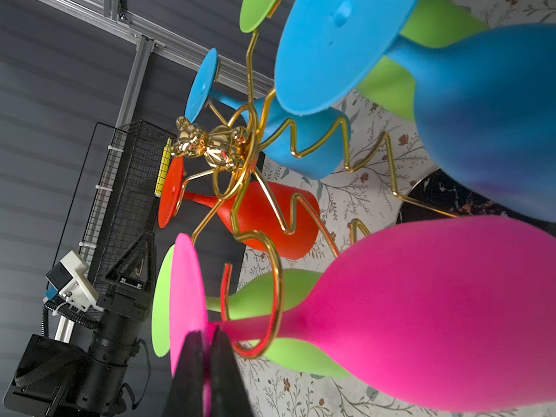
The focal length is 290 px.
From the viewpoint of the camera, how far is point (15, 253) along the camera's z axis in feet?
1.726

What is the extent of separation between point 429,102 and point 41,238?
71.5 cm

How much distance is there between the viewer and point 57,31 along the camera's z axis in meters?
0.546

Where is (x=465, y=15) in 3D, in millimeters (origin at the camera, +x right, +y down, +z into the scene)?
(128, -129, 235)

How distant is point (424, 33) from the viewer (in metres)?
0.220

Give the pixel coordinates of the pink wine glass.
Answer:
(441, 316)

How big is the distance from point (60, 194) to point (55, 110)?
178 mm

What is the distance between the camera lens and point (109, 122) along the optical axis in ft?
2.034

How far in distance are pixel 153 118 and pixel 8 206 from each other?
0.370 meters

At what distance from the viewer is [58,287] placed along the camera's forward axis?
0.347 metres

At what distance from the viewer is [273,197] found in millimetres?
224

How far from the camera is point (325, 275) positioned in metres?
0.135

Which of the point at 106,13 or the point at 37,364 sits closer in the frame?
the point at 37,364

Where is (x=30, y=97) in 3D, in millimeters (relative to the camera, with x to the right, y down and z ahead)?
(-536, -225, 525)

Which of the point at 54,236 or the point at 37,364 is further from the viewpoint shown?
the point at 54,236

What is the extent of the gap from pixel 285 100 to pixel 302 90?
10 millimetres

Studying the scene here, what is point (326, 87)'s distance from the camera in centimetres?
11.1

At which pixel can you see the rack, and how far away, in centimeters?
(224, 147), 20.1 centimeters

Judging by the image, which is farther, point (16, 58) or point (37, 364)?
point (16, 58)
